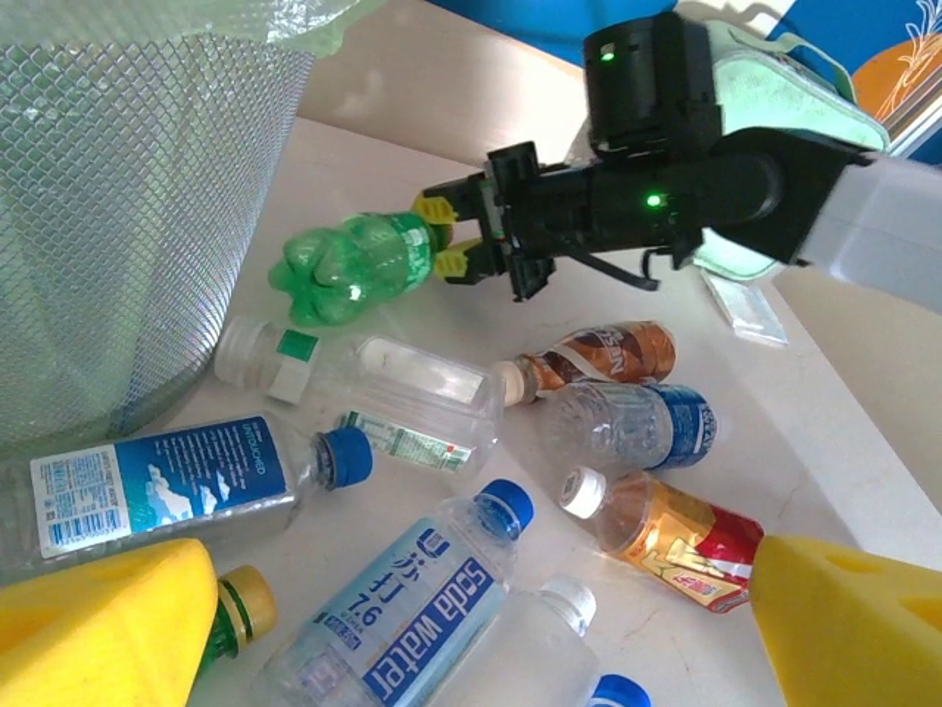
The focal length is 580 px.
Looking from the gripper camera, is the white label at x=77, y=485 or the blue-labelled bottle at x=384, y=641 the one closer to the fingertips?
the blue-labelled bottle

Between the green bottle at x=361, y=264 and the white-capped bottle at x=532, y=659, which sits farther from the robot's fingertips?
the green bottle

